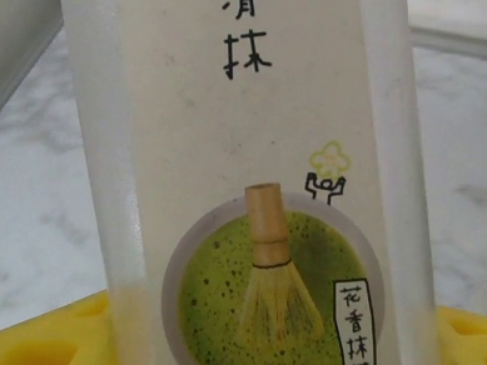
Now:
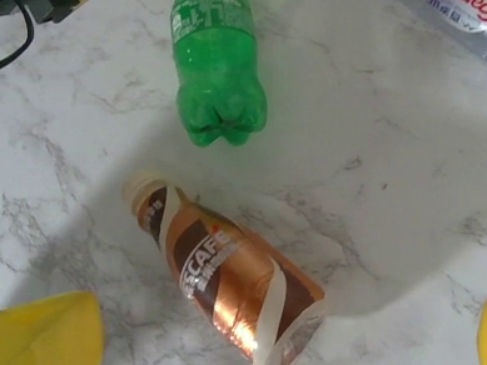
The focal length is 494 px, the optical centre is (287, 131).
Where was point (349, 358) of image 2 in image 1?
out of view
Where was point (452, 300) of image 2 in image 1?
out of view
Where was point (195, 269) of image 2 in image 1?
out of view
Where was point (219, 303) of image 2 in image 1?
out of view
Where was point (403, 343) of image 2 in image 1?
out of view
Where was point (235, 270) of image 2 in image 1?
out of view
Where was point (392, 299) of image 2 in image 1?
out of view
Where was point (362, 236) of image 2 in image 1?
out of view
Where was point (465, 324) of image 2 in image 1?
out of view
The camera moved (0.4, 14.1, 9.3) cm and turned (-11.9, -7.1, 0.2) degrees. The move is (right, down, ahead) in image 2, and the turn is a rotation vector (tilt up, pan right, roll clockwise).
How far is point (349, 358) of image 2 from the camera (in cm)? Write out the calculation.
Same point in image 1: out of view, so can't triangulate
Estimated depth ~ 30.3 cm
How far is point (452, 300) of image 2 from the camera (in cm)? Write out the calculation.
Same point in image 1: out of view, so can't triangulate
Estimated depth ~ 30.0 cm
